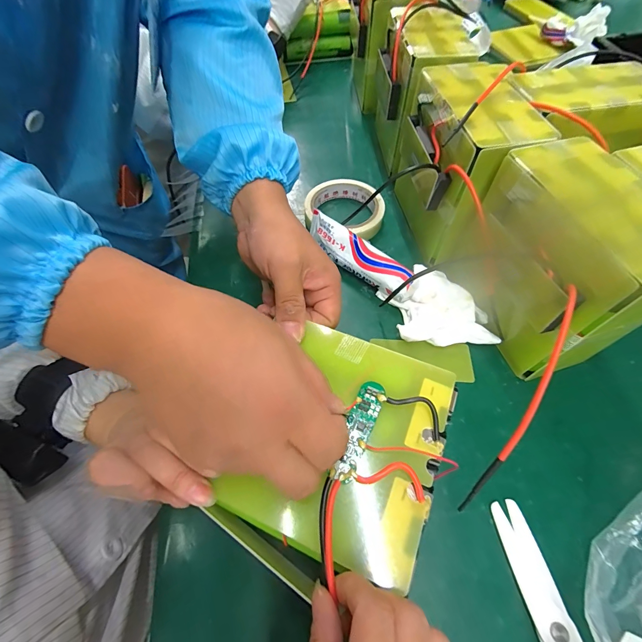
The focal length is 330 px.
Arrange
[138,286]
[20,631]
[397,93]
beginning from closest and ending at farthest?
[138,286] < [20,631] < [397,93]

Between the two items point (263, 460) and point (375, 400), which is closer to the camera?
point (263, 460)

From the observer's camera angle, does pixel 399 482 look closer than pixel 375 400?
Yes

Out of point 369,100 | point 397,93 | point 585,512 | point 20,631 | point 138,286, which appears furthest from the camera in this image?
point 369,100

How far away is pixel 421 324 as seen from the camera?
313 mm

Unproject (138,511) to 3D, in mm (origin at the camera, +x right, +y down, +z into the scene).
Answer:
(-182, 191, 325)

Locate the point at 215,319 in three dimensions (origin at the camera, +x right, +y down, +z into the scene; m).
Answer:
(-0.051, -0.001, 0.158)

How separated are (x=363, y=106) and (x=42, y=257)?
0.563 m

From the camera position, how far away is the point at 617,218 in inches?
8.34

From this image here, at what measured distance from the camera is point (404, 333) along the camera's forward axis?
1.035 feet

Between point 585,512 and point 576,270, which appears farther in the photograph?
point 585,512

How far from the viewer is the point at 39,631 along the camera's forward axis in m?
0.181

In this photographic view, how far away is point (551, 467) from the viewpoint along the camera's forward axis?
0.266 meters

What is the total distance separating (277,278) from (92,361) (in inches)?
4.92

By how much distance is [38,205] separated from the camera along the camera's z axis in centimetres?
13.7

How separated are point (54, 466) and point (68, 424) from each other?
4.8 centimetres

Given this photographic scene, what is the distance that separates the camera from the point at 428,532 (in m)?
0.245

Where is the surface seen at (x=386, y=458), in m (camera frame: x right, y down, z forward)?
(0.041, 0.085, 0.202)

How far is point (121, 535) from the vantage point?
0.957 ft

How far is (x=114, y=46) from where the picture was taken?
0.294 metres

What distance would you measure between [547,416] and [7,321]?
1.223 ft

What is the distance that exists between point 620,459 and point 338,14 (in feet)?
2.572

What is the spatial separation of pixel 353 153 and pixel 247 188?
0.290 metres
